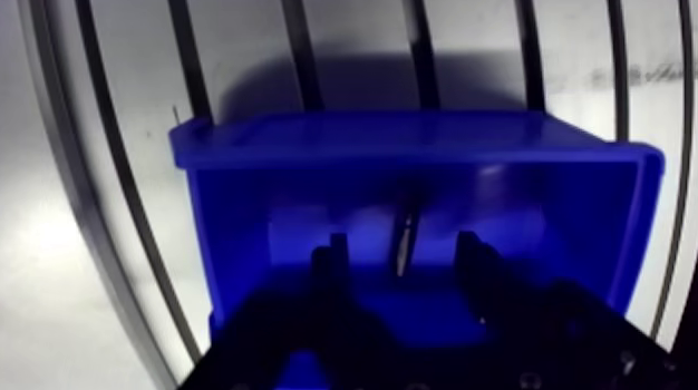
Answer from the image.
Query: How far apart are the surface at [15, 334] and the surface at [362, 124] in real space, point to point?
(A) 13cm (B) 28cm (C) 19cm
Result: B
Query: In this picture, how far from the camera is the surface at [67, 221]?
(A) 19cm (B) 5cm (C) 10cm
Result: A
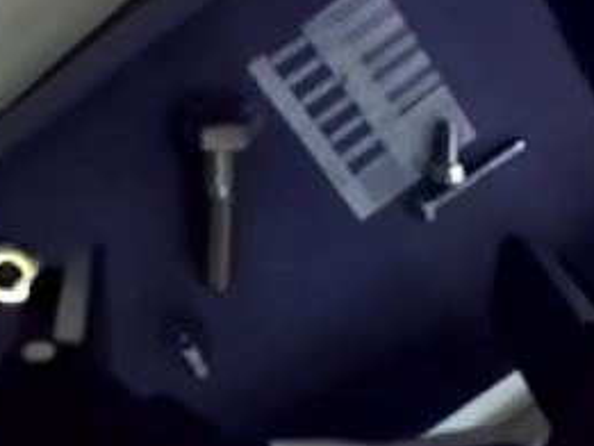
Query: How far apart are the surface at [260, 76] and the surface at [431, 315] in real space, point to point?
(A) 8cm (B) 4cm (C) 2cm (D) 1cm
Result: A
Query: In this picture, how far from the camera is the surface at [315, 117]?
(A) 20cm (B) 93cm (C) 56cm (D) 34cm
Result: A
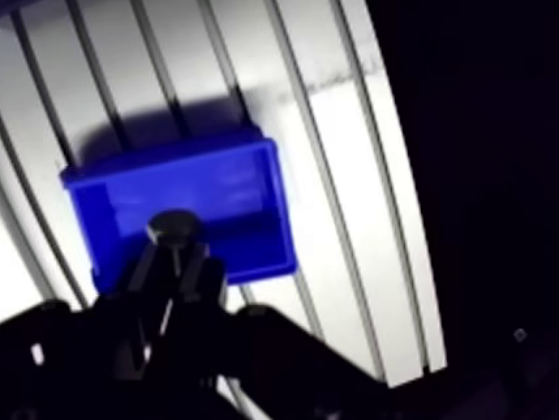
Query: How far apart are the surface at [385, 211] and the surface at [130, 116] in real space, point to point?
(A) 64cm (B) 14cm (C) 39cm (D) 24cm
Result: D
Query: In this picture, how far from the camera is the surface at [130, 116]?
(A) 39cm (B) 83cm (C) 18cm
Result: A
